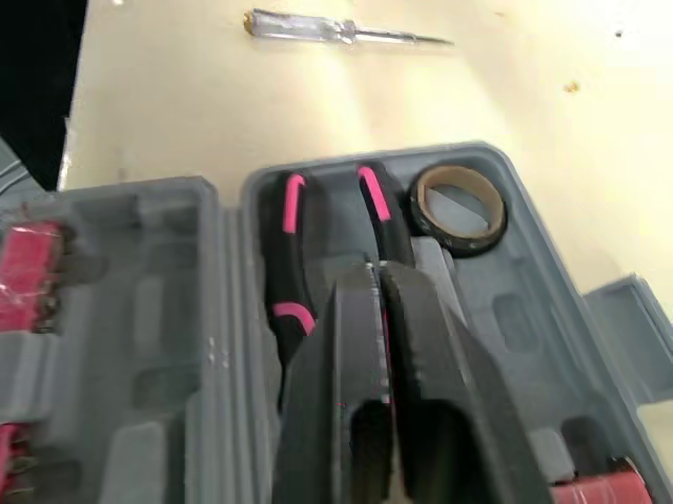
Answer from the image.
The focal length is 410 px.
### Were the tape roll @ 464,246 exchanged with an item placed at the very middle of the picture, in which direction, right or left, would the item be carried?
right

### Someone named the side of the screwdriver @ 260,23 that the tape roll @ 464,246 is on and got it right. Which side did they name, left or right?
right

